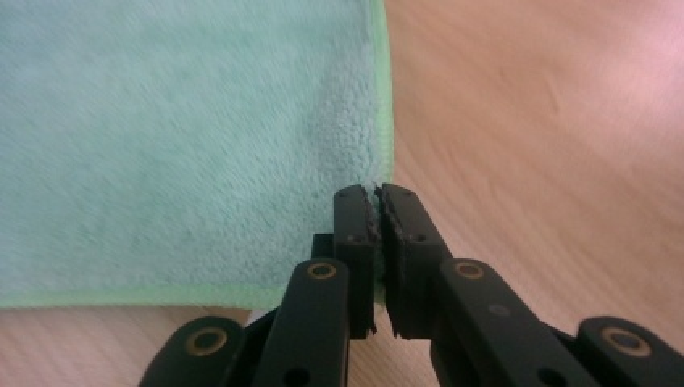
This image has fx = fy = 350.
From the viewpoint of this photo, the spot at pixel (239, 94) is 0.158 m away.
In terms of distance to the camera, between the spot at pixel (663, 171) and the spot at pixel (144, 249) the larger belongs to the spot at pixel (663, 171).
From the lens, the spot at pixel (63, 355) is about 0.122 m away.
